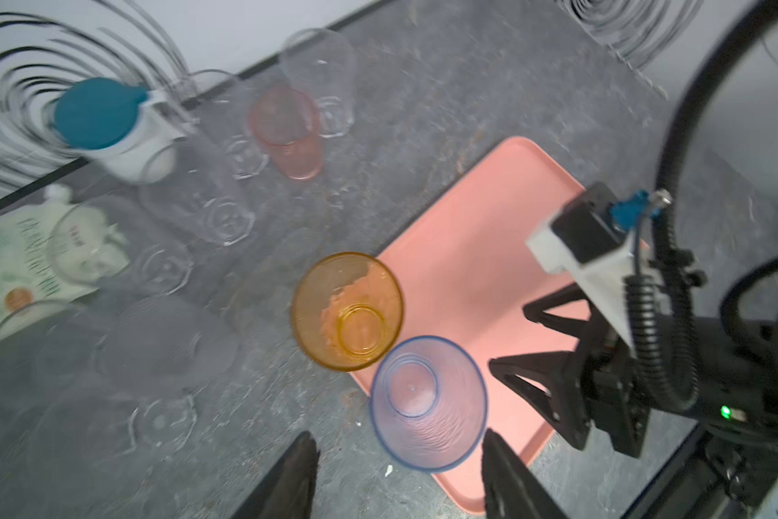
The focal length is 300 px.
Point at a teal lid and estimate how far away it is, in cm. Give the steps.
Location: (109, 125)
Opposite edges: (89, 150), (107, 78)
Apparent size = sqrt((107 - 89)^2 + (150 - 78)^2) = 74 px
True size ≈ 8.1 cm
Depth = focal length * true size / apparent size = 300 * 8.1 / 74 = 32.8 cm
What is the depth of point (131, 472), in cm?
30.9
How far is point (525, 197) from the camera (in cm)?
41.3
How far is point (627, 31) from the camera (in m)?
0.516
